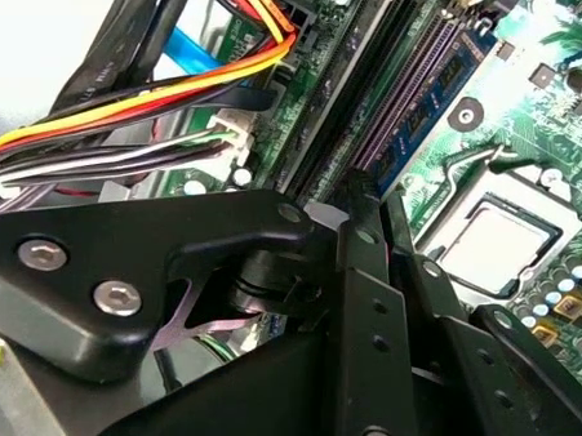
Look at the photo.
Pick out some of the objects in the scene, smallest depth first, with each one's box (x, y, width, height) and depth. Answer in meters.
1. blue cable: [164, 27, 57, 48], 0.126 m
2. blue RAM stick: [369, 30, 128, 166], 0.150 m
3. black plastic part: [448, 97, 36, 36], 0.169 m

